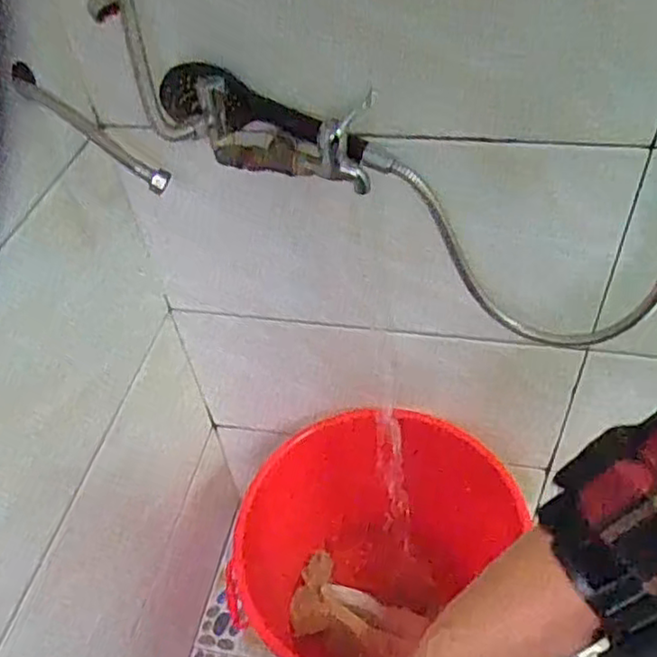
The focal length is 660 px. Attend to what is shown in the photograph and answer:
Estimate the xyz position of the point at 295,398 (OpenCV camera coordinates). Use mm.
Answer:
(-55, 116, 1087)

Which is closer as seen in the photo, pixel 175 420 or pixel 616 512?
pixel 616 512

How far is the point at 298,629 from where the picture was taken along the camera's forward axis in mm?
1176

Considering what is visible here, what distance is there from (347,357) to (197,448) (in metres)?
0.384

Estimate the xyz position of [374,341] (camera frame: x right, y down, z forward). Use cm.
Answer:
(6.5, 1.9, 94.2)

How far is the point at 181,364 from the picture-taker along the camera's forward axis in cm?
109.6

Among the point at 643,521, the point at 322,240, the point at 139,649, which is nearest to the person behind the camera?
the point at 643,521

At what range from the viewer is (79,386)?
3.025ft

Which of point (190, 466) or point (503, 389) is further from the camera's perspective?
point (190, 466)

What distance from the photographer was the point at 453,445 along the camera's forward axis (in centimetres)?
97.3

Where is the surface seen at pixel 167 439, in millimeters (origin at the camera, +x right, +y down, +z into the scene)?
(-285, 197, 1164)

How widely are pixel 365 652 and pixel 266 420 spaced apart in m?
0.420

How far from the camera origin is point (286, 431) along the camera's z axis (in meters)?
1.159

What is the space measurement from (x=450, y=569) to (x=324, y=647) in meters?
0.248

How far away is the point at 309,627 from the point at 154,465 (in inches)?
15.85

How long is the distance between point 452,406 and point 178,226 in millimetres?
497

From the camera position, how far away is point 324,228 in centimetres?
77.8

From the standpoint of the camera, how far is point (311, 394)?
1074 millimetres

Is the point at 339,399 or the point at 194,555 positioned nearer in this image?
the point at 339,399

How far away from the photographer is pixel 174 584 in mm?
1204

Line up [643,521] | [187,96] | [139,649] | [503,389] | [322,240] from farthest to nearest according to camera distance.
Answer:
[139,649], [503,389], [322,240], [187,96], [643,521]

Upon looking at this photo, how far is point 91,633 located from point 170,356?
501 mm

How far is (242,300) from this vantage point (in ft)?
3.055
